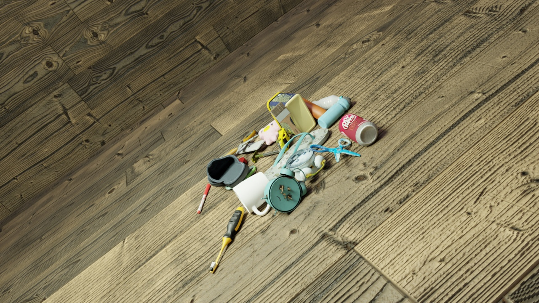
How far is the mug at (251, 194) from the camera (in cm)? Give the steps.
Edges: (244, 179), (266, 214)
Physical size across the view ~ 10.7 cm
Size in pixels = sqrt((266 - 244)**2 + (214 - 179)**2) = 41 px
Focal length ~ 390 px
Distance = focal length * physical size / size in pixels = 390 * 10.7 / 41 = 101.8 cm
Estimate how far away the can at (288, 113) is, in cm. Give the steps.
Edges: (278, 92), (302, 132)
Physical size across the view ~ 14.9 cm
Size in pixels = sqrt((302 - 278)**2 + (132 - 92)**2) = 47 px
Distance = focal length * physical size / size in pixels = 390 * 14.9 / 47 = 123.6 cm
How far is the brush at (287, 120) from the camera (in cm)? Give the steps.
Edges: (275, 105), (296, 134)
Physical size across the view ~ 10.7 cm
Size in pixels = sqrt((296 - 275)**2 + (134 - 105)**2) = 36 px
Distance = focal length * physical size / size in pixels = 390 * 10.7 / 36 = 115.9 cm
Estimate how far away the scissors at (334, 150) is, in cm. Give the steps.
Edges: (309, 147), (360, 155)
Physical size across the view ~ 13.4 cm
Size in pixels = sqrt((360 - 309)**2 + (155 - 147)**2) = 52 px
Distance = focal length * physical size / size in pixels = 390 * 13.4 / 52 = 100.5 cm
